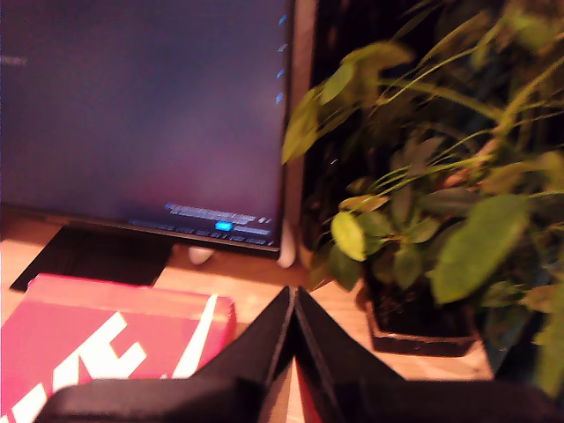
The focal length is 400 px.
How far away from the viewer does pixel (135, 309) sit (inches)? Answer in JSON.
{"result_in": 16}
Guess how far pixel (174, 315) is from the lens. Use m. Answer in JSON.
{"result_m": 0.40}
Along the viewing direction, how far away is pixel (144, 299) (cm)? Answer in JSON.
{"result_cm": 41}
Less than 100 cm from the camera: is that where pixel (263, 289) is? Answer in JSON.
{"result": true}
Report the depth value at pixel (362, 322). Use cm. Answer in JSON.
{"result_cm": 53}
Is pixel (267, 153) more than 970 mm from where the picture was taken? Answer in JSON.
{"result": false}
